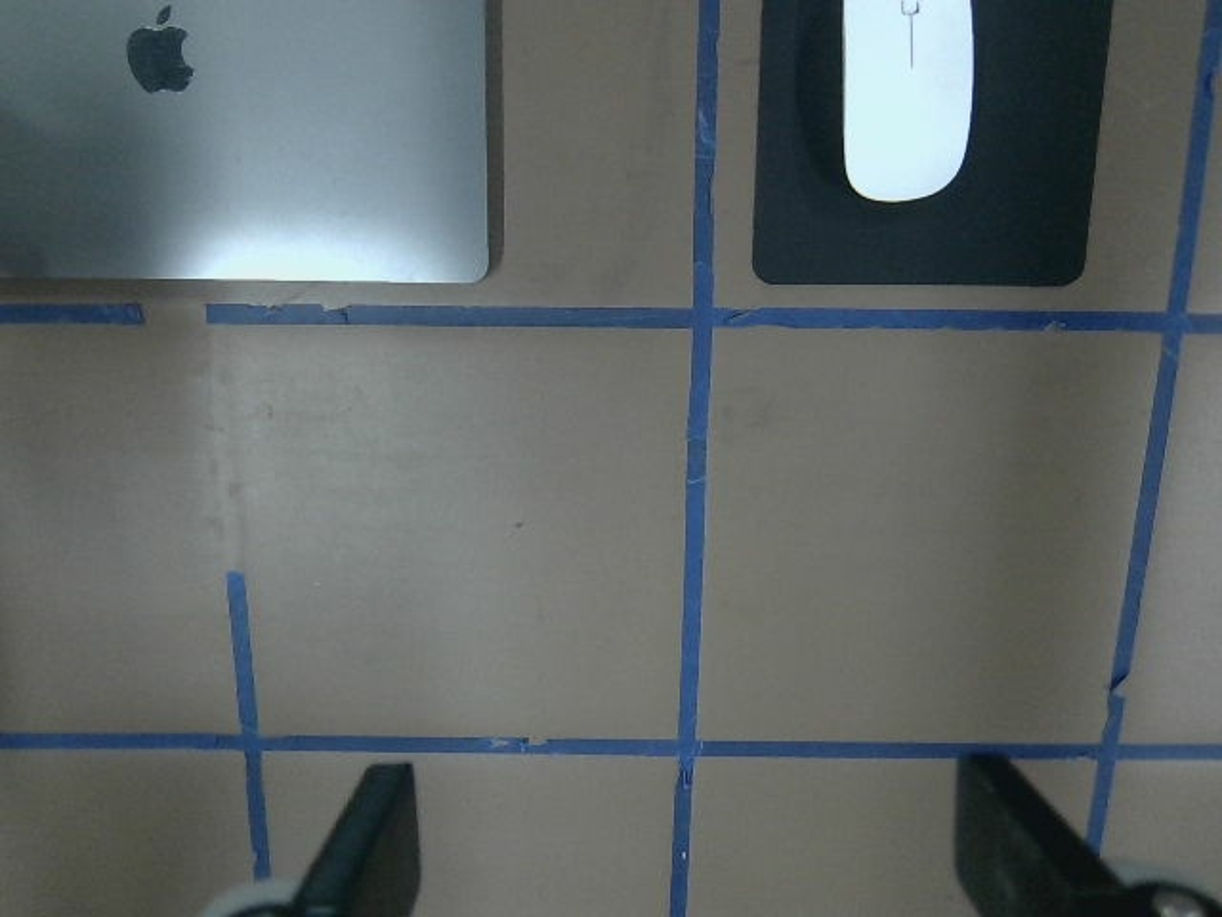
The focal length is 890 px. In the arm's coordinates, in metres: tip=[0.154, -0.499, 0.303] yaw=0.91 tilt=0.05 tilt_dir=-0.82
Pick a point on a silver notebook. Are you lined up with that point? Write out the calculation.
Silver notebook: pixel (193, 138)
Going straight down, the gripper lands at: (643, 475)
Gap right in the image ≈ -0.210 m
Gap up in the image ≈ 0.171 m
Image right, in the arm's axes = (cos(yaw), sin(yaw)) = (cos(0.91), sin(0.91)) = (0.614, 0.790)
Image up, in the arm's axes = (-sin(yaw), cos(yaw)) = (-0.790, 0.614)
Move = gap right × image right + gap up × image up = -0.210 × (0.614, 0.790) + 0.171 × (-0.790, 0.614) = (-0.264, -0.061) m
New position = tip + move = (0.154, -0.499) + (-0.264, -0.061) = (-0.110, -0.560) m
Distance to move = √((-0.264)² + (-0.061)²) = 0.271 m
Lined up (within 0.02 m)? 0.271 ≥ 0.02, so no
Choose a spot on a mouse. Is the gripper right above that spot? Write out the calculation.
Mouse: pixel (909, 48)
Going straight down, the gripper lands at: (643, 475)
Gap right in the image ≈ 0.122 m
Gap up in the image ≈ 0.198 m
Image right, in the arm's axes = (cos(yaw), sin(yaw)) = (cos(0.91), sin(0.91)) = (0.614, 0.790)
Image up, in the arm's axes = (-sin(yaw), cos(yaw)) = (-0.790, 0.614)
Move = gap right × image right + gap up × image up = 0.122 × (0.614, 0.790) + 0.198 × (-0.790, 0.614) = (-0.082, 0.218) m
New position = tip + move = (0.154, -0.499) + (-0.082, 0.218) = (0.072, -0.281) m
Distance to move = √((-0.082)² + 0.218²) = 0.233 m
Lined up (within 0.02 m)? 0.233 ≥ 0.02, so no
